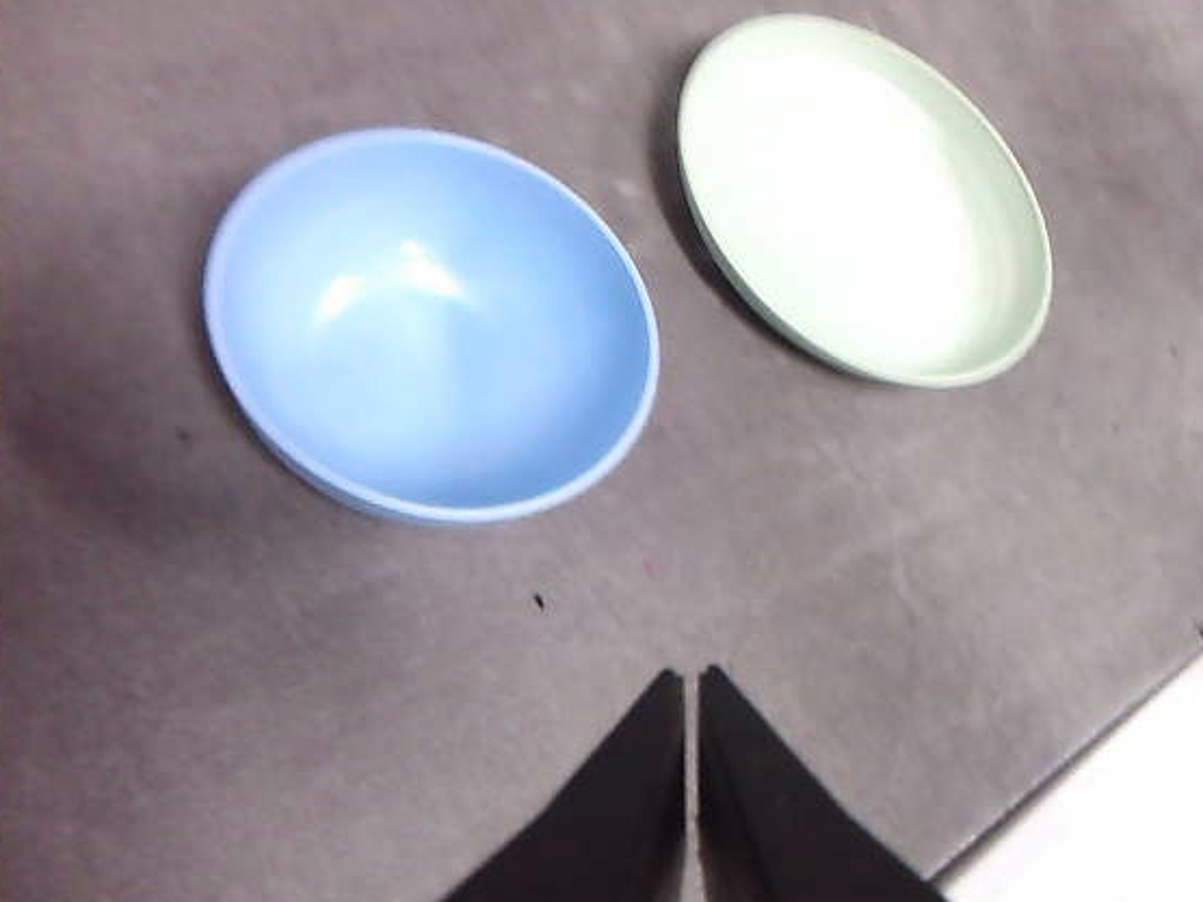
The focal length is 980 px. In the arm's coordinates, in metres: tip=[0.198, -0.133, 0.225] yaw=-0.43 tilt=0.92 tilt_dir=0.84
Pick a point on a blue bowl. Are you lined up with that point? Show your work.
Blue bowl: pixel (433, 332)
Where the gripper would land if lowered straight down: (444, 882)
Offset right in the picture ≈ -0.028 m
Offset up in the picture ≈ 0.179 m
Picture right, in the arm's axes = (cos(yaw), sin(yaw)) = (cos(-0.43), sin(-0.43)) = (0.909, -0.417)
Picture up, in the arm's axes = (-sin(yaw), cos(yaw)) = (0.417, 0.909)
Move = offset right × picture right + offset up × picture up = -0.028 × (0.909, -0.417) + 0.179 × (0.417, 0.909) = (0.049, 0.174) m
New position = tip + move = (0.198, -0.133) + (0.049, 0.174) = (0.247, 0.041) m
Distance to move = √(0.049² + 0.174²) = 0.181 m
Lined up (within 0.02 m)? 0.181 ≥ 0.02, so no
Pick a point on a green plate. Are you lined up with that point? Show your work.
Green plate: pixel (862, 202)
Where the gripper would land if lowered straight down: (444, 882)
Offset right in the picture ≈ 0.161 m
Offset up in the picture ≈ 0.311 m
Picture right, in the arm's axes = (cos(yaw), sin(yaw)) = (cos(-0.43), sin(-0.43)) = (0.909, -0.417)
Picture up, in the arm's axes = (-sin(yaw), cos(yaw)) = (0.417, 0.909)
Move = offset right × picture right + offset up × picture up = 0.161 × (0.909, -0.417) + 0.311 × (0.417, 0.909) = (0.276, 0.216) m
New position = tip + move = (0.198, -0.133) + (0.276, 0.216) = (0.474, 0.083) m
Distance to move = √(0.276² + 0.216²) = 0.350 m
Lined up (within 0.02 m)? 0.350 ≥ 0.02, so no
